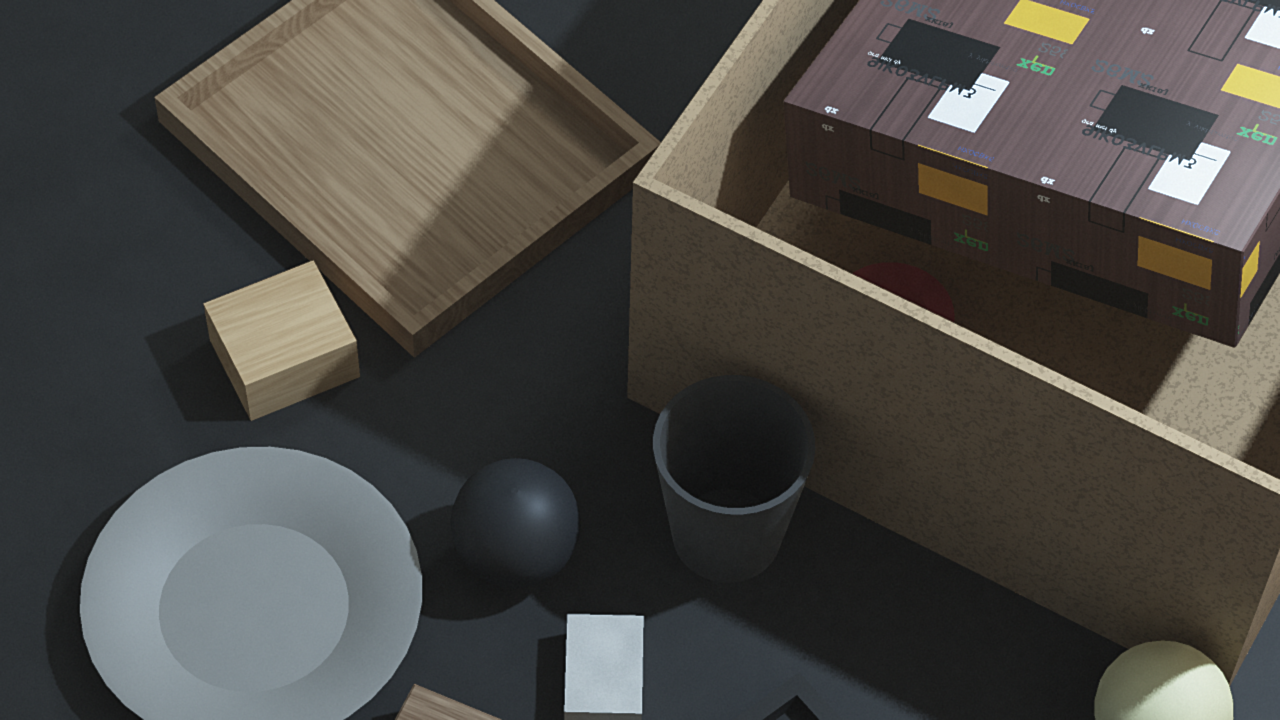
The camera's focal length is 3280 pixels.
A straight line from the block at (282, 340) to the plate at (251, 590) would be 0.4 feet long.
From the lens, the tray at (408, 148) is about 5.2 feet away.
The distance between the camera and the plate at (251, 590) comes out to 4.7 feet.
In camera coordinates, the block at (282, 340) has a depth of 4.8 feet.
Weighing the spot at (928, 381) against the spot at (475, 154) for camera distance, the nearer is the spot at (928, 381).
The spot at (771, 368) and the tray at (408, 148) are 0.8 feet apart.
